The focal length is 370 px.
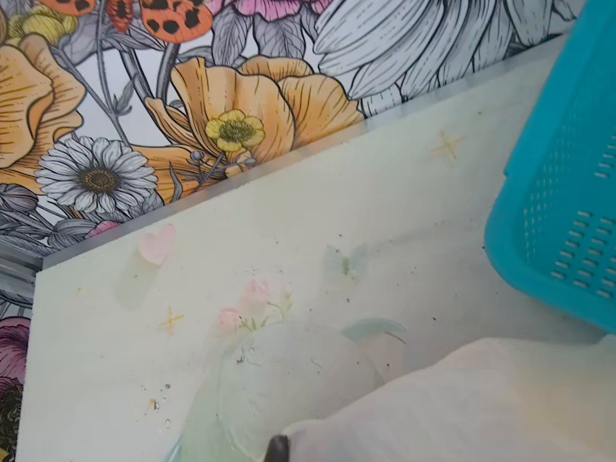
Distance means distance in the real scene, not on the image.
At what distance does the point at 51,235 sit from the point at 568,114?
22.25 inches

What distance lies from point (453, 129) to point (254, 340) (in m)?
0.275

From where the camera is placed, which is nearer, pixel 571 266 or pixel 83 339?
pixel 571 266

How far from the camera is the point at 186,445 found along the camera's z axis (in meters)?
0.329

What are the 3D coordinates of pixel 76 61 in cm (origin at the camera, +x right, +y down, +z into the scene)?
(-19.4, -13.2, 30.6)

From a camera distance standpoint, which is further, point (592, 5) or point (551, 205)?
point (551, 205)

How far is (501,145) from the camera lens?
14.07 inches

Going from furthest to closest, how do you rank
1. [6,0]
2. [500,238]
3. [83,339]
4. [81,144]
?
[83,339]
[81,144]
[6,0]
[500,238]

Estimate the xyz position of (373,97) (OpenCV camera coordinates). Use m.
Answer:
(0.070, -0.135, 0.413)

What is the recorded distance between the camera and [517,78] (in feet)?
1.250

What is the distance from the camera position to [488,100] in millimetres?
380

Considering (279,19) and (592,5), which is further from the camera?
(279,19)

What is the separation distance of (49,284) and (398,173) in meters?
0.444

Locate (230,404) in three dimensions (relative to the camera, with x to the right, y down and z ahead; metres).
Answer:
(-0.072, 0.149, 0.332)

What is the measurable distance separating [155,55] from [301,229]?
19.7cm

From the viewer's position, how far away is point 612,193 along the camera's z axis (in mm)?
309

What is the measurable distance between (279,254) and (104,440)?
0.246 meters

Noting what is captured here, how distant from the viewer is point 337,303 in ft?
1.119

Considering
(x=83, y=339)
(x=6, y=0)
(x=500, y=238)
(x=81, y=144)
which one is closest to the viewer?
(x=500, y=238)

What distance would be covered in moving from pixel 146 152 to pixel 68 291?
0.196 m

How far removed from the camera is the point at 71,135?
0.363 metres

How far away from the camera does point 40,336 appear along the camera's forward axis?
42.8cm

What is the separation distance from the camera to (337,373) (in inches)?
12.44
